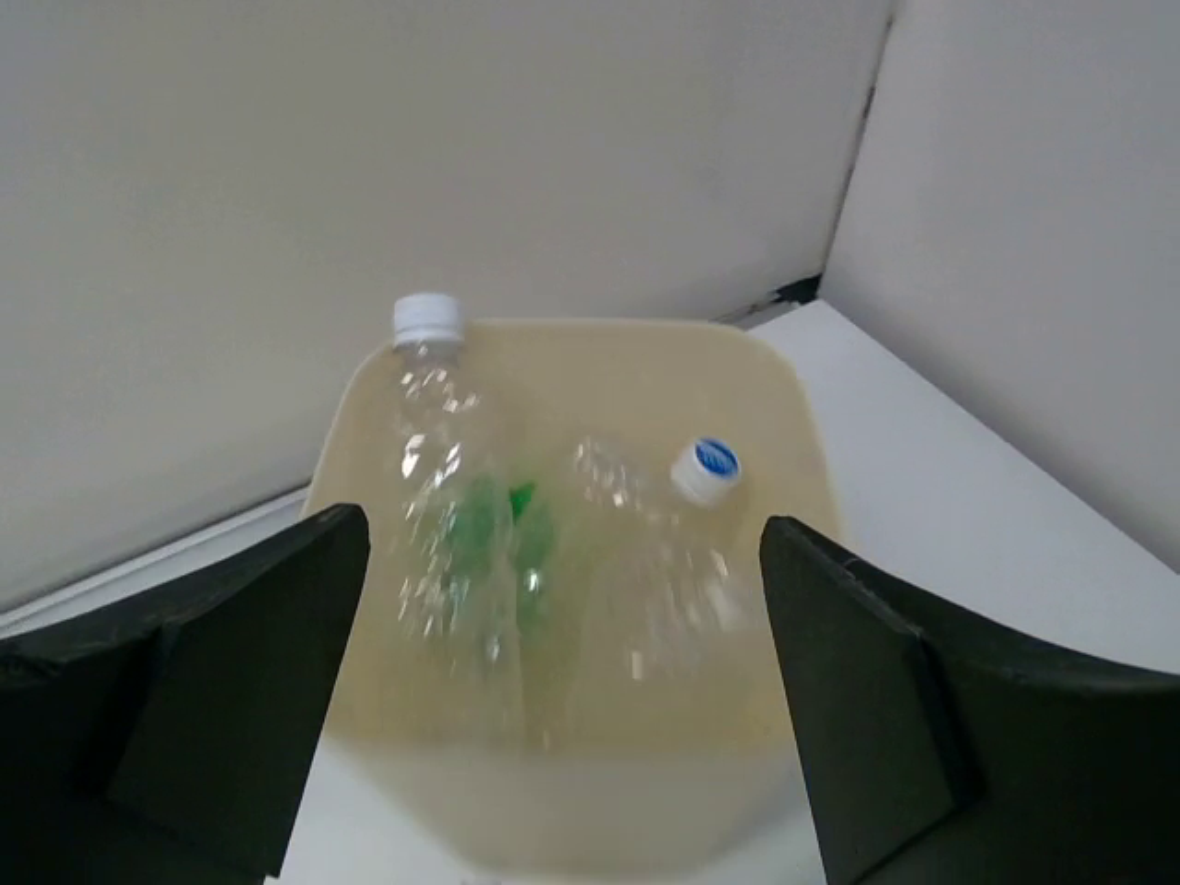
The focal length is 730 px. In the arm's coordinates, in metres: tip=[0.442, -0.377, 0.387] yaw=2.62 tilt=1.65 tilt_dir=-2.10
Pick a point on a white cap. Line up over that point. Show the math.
White cap: at (428, 319)
Spot straight below the gripper: (568, 789)
Offset right in the image ~ -0.070 m
Offset up in the image ~ 0.186 m
Image right, in the arm's axes = (cos(yaw), sin(yaw)) = (cos(2.62), sin(2.62)) = (-0.867, 0.498)
Image up, in the arm's axes = (-sin(yaw), cos(yaw)) = (-0.498, -0.867)
Move = offset right * image right + offset up * image up = -0.070 * (-0.867, 0.498) + 0.186 * (-0.498, -0.867) = (-0.032, -0.196) m
Goal = tip + move = (0.442, -0.377) + (-0.032, -0.196) = (0.410, -0.573) m
Length of the move = sqrt((-0.032)**2 + (-0.196)**2) = 0.199 m
Lined up already (within 0.02 m)? 0.199 >= 0.02, so no
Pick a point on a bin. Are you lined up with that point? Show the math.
Bin: at (775, 397)
Spot straight below the gripper: (568, 789)
Offset right in the image ~ 0.094 m
Offset up in the image ~ 0.162 m
Image right, in the arm's axes = (cos(yaw), sin(yaw)) = (cos(2.62), sin(2.62)) = (-0.867, 0.498)
Image up, in the arm's axes = (-sin(yaw), cos(yaw)) = (-0.498, -0.867)
Move = offset right * image right + offset up * image up = 0.094 * (-0.867, 0.498) + 0.162 * (-0.498, -0.867) = (-0.162, -0.094) m
Goal = tip + move = (0.442, -0.377) + (-0.162, -0.094) = (0.280, -0.471) m
Length of the move = sqrt((-0.162)**2 + (-0.094)**2) = 0.187 m
Lined up (within 0.02 m)? 0.187 >= 0.02, so no
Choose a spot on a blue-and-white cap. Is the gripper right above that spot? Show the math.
Blue-and-white cap: at (705, 471)
Spot straight below the gripper: (568, 789)
Offset right in the image ~ 0.064 m
Offset up in the image ~ 0.153 m
Image right, in the arm's axes = (cos(yaw), sin(yaw)) = (cos(2.62), sin(2.62)) = (-0.867, 0.498)
Image up, in the arm's axes = (-sin(yaw), cos(yaw)) = (-0.498, -0.867)
Move = offset right * image right + offset up * image up = 0.064 * (-0.867, 0.498) + 0.153 * (-0.498, -0.867) = (-0.132, -0.101) m
Goal = tip + move = (0.442, -0.377) + (-0.132, -0.101) = (0.310, -0.478) m
Length of the move = sqrt((-0.132)**2 + (-0.101)**2) = 0.166 m
Lined up (within 0.02 m)? 0.166 >= 0.02, so no
